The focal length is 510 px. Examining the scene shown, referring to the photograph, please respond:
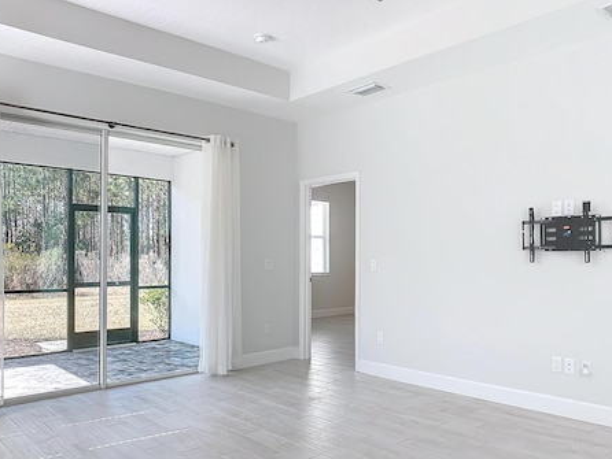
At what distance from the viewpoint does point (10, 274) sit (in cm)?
434

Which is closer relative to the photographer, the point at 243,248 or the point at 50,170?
the point at 50,170

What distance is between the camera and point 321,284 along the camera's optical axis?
1056cm

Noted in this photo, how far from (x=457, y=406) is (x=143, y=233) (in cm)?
349

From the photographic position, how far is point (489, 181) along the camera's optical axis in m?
4.59

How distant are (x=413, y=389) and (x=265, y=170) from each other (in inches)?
119

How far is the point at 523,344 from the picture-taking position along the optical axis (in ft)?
14.0

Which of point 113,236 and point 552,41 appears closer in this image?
point 552,41

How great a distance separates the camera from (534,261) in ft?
13.9

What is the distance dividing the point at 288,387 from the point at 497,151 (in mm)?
2906

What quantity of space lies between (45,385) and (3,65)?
9.06 ft

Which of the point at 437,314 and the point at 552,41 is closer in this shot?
the point at 552,41

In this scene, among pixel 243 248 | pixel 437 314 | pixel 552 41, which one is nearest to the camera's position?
pixel 552 41

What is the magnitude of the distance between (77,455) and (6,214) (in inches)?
87.0

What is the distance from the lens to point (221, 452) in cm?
322

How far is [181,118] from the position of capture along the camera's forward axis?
5436 mm

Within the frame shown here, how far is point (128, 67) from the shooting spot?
4.63 metres

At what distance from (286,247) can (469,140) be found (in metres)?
2.58

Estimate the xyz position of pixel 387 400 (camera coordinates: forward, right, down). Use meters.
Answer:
(4.42, 0.72, 1.50)

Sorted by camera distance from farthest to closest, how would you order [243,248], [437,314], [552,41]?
[243,248] > [437,314] > [552,41]

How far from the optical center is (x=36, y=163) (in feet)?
15.0

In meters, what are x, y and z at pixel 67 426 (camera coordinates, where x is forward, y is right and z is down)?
(3.73, -1.76, 1.46)

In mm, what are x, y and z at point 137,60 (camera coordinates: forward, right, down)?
(4479, -1446, -1448)
